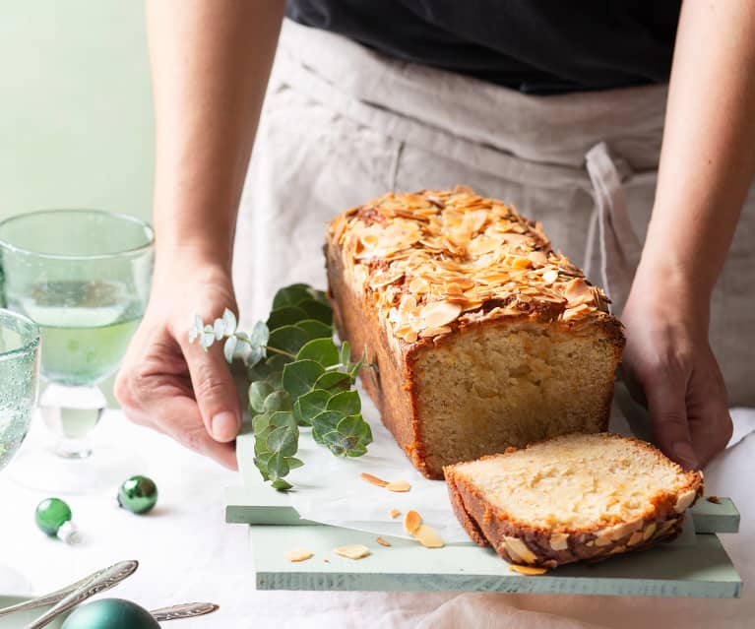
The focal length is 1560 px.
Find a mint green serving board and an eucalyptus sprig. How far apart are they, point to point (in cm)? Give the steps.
Mint green serving board: at (467, 558), depth ≈ 70.4 cm
Eucalyptus sprig: at (293, 380), depth ≈ 79.5 cm
Gap in the image plane ≈ 11.3 cm
Depth gap = 79.5 - 70.4 = 9.1 cm
Straight-line distance = sqrt(gap in the image plane^2 + depth gap^2) = sqrt(11.3^2 + 9.1^2) = 14.5 cm
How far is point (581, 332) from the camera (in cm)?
77.0
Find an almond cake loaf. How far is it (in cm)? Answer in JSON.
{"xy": [468, 325], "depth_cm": 75.2}
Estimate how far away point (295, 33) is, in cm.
103.6
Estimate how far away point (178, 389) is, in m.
0.851
